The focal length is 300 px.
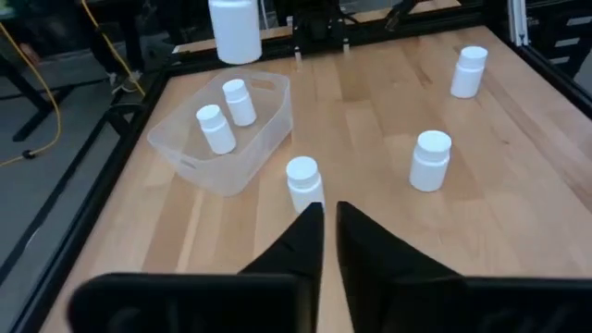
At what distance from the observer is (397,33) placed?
2.115ft

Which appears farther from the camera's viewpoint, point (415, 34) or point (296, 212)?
point (415, 34)

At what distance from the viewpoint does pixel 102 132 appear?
7.264ft

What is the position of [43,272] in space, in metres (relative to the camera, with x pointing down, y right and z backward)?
(0.125, -0.309, -0.359)

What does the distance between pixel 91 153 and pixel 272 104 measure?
209.3 centimetres

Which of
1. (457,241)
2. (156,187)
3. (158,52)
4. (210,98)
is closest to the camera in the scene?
(457,241)

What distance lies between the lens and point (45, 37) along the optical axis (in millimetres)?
3103

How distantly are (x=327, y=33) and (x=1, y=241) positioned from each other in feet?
6.880

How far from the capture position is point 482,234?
12.77 inches

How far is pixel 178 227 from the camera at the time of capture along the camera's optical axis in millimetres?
400

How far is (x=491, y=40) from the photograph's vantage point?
0.589 meters

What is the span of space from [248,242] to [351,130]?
0.773 feet

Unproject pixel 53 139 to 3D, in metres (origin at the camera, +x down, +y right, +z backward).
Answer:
(-0.233, -1.890, -2.277)

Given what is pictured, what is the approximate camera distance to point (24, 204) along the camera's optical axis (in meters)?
1.816

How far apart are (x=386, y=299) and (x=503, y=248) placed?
32.1cm

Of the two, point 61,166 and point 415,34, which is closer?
point 415,34

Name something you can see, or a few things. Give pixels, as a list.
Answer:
- shallow transparent plastic basket (242, 147)

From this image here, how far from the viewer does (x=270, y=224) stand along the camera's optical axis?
380mm
